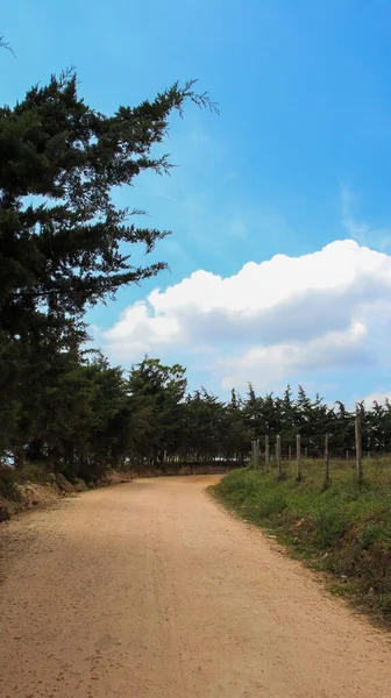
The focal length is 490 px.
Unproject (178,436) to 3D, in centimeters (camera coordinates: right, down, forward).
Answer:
(-144, 750, 4181)

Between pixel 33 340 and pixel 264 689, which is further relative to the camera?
pixel 33 340

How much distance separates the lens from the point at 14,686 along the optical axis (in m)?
3.43

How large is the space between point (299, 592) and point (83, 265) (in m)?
4.95

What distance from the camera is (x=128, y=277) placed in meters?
6.75

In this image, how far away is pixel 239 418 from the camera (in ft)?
173

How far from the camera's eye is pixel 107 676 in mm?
3559

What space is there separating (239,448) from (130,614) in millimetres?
46768

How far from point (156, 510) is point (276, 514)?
3.59 metres

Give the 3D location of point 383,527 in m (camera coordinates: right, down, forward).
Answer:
(2.62, 2.49, 6.84)

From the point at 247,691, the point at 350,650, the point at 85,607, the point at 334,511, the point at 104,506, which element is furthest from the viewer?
the point at 104,506

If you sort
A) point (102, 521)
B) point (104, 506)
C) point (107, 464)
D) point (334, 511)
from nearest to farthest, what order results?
point (334, 511)
point (102, 521)
point (104, 506)
point (107, 464)

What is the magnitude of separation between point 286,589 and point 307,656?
7.02 feet

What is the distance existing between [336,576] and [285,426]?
49.7 metres

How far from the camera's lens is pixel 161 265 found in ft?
22.3

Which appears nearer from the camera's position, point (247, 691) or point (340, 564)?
point (247, 691)

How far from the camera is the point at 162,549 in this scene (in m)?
8.09

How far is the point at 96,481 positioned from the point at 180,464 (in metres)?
20.0

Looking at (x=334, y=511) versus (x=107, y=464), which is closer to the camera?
(x=334, y=511)

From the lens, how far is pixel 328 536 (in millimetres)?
8117

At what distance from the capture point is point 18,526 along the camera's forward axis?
10461 mm

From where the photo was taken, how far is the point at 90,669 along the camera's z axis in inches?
144

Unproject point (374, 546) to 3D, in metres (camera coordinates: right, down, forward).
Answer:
(2.41, 2.66, 6.60)
